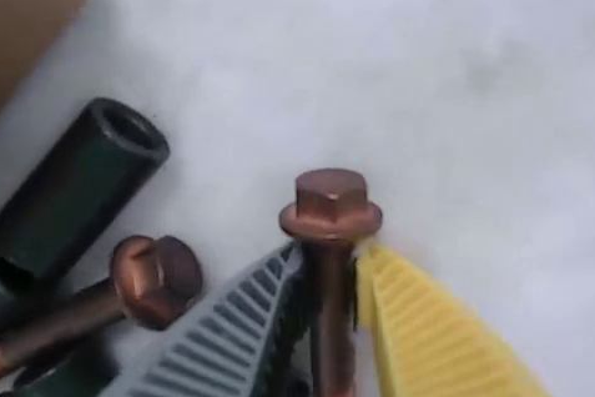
> What's the grasp width for the dark tubular sleeve at (77, 186)? I need it in centimeters. Reply in plain English.
2 centimetres
> Give the true size of the dark tubular sleeve at (77, 186) along its longest axis. I need it in centimeters. Reply in plain English.
That's around 4 centimetres.
> The dark tubular sleeve at (77, 186) is how far from the camera? I need it in centimeters. Reply in plain English.
About 12 centimetres from the camera.
> The white tabletop at (515, 21) — depth? I need it in centimeters. Reply in plain English.
12 centimetres or so.
